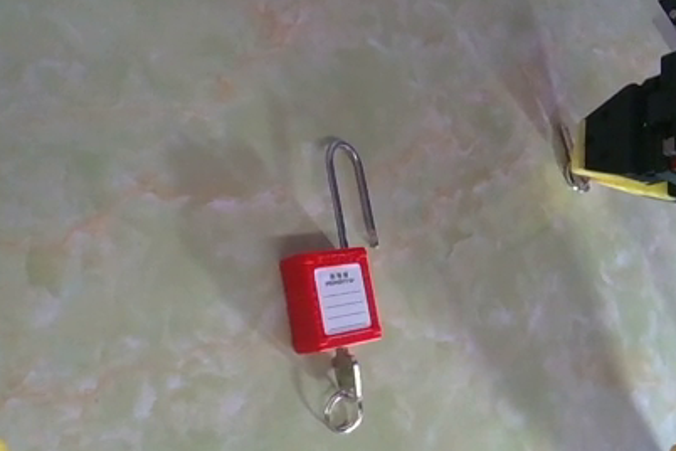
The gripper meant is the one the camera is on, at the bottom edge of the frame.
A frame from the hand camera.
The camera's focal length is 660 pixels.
Looking at this frame, how far are the fingertips from the white label located at 332,308 in cm? 20.7 centimeters
